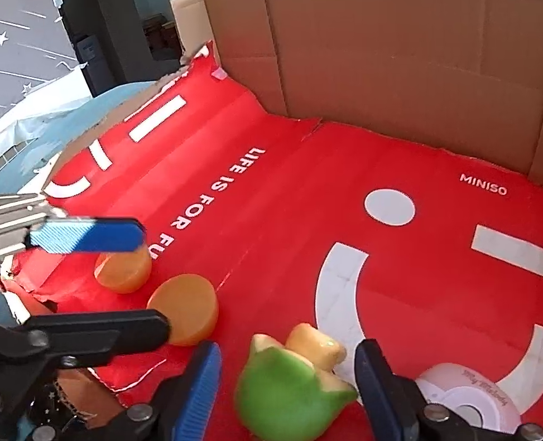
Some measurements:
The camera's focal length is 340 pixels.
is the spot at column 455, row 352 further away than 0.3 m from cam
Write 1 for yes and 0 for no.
0

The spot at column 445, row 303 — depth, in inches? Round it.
Roughly 6 in.

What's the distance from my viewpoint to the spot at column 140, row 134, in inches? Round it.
Looks like 10 in.

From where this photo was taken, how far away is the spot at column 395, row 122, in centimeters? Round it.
Close to 24 cm.

